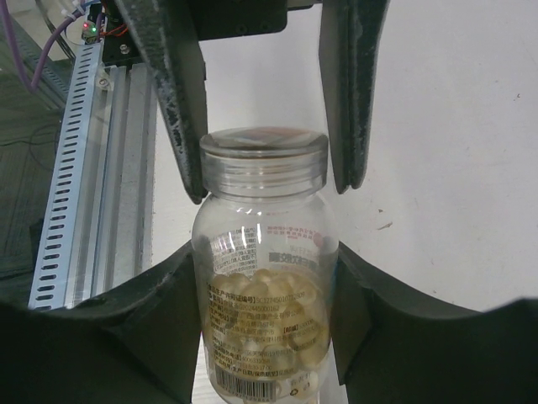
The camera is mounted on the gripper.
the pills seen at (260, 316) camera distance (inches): 4
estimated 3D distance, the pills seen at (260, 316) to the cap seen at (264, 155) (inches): 2
